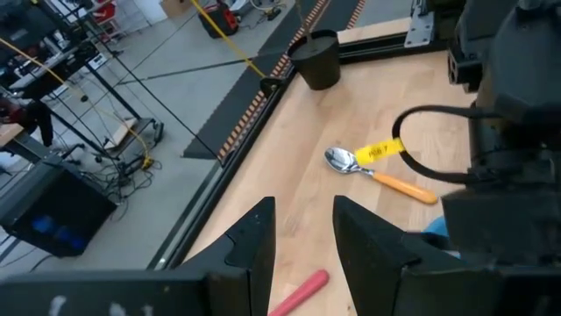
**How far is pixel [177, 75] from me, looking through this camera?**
387.1 cm

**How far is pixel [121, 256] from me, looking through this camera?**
192.1 cm

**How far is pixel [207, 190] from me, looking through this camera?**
201.0 cm

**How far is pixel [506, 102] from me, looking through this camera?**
15.5 cm

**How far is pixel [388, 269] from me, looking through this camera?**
6.6 cm

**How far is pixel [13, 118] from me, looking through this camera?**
218.7 cm

